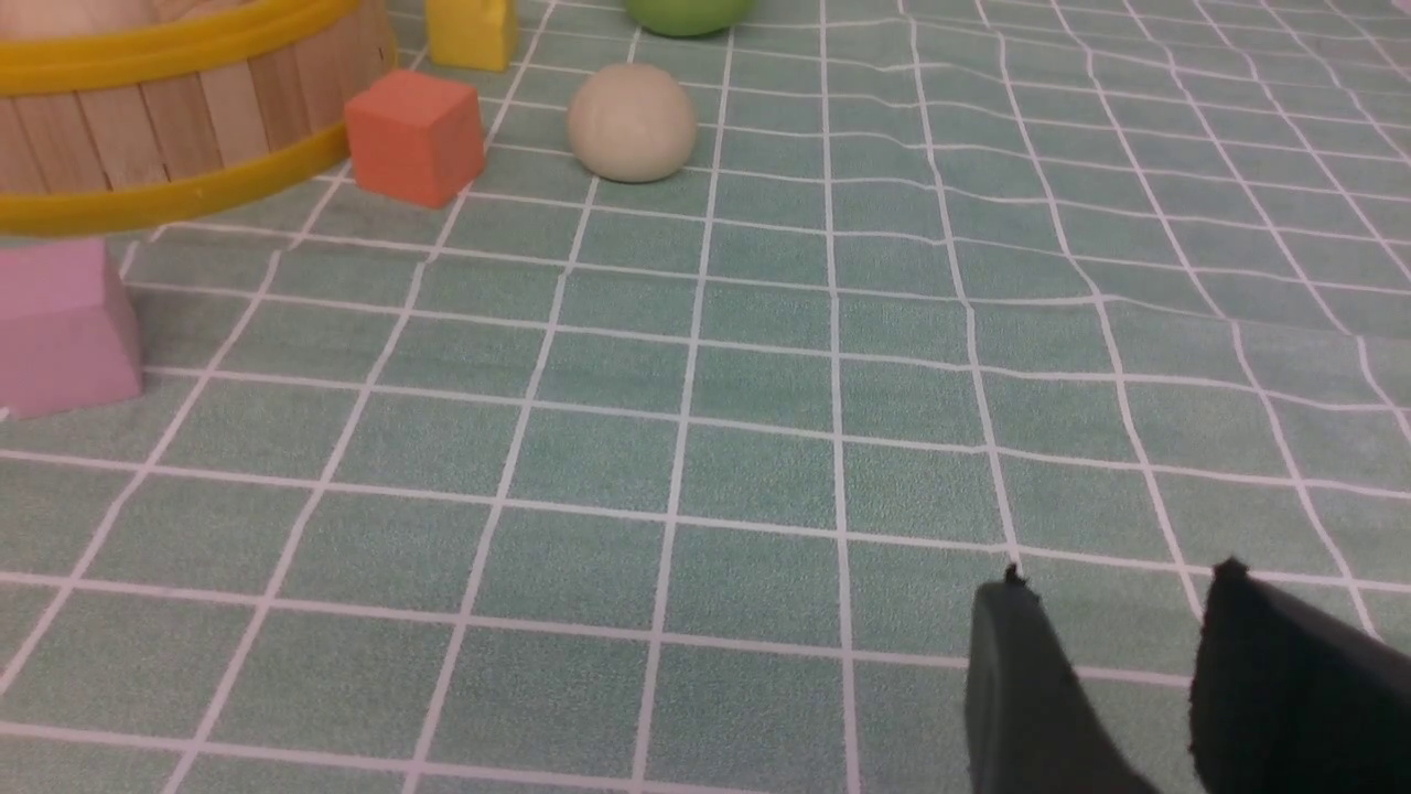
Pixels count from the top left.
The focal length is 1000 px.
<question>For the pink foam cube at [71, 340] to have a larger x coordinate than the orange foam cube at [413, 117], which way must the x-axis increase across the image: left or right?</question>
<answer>left</answer>
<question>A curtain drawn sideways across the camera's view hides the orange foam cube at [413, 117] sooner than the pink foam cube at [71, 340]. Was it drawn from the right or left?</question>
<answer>right</answer>
